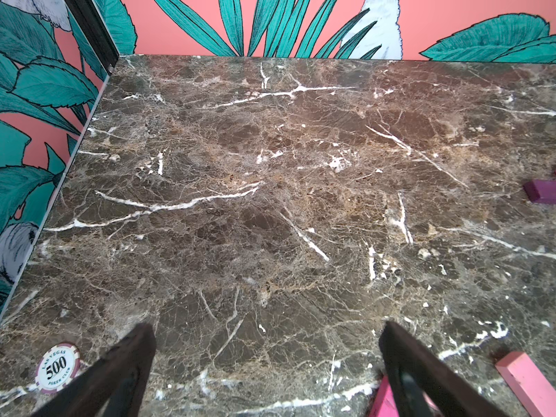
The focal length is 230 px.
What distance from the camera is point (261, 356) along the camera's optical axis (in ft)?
0.813

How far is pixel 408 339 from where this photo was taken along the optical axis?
0.276ft

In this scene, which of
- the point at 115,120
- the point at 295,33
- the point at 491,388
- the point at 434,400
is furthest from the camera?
the point at 295,33

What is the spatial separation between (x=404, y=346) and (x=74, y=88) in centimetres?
56.4

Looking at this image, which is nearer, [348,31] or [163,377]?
[163,377]

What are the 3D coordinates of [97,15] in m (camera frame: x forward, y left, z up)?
(0.402, 0.332, 0.331)

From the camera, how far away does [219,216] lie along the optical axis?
311mm

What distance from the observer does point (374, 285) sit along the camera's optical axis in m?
0.288

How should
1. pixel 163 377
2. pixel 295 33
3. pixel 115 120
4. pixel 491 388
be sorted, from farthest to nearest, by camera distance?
pixel 295 33 → pixel 115 120 → pixel 491 388 → pixel 163 377

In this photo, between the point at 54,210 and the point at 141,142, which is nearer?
the point at 54,210

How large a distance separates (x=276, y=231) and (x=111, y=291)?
20.4 cm

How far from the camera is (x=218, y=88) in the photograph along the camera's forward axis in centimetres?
41.8

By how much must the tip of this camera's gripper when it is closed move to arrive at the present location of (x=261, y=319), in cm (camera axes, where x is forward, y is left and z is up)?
(16.6, 1.5, -6.7)

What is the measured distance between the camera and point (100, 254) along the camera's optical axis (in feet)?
0.914

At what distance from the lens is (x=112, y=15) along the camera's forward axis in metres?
0.412

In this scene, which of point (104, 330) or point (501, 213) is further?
point (501, 213)

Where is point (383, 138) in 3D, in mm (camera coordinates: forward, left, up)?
(388, -170, 107)

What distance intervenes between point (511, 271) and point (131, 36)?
2.341 feet

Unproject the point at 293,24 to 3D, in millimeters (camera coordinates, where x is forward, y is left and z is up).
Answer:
(447, -29, 335)

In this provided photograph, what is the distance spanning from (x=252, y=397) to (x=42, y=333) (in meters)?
0.230

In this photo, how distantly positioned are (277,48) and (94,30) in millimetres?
351

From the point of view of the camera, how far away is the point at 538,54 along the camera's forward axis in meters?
0.523

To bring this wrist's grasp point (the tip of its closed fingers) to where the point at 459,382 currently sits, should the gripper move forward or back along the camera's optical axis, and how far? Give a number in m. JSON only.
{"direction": "back", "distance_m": 0.029}

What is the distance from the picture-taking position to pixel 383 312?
276 millimetres

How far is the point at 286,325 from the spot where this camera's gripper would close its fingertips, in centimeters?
18.1

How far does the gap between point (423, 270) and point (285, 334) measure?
0.184 metres

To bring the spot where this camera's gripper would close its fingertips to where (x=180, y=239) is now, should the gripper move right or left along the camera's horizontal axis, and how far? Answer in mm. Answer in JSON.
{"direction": "left", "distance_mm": 120}
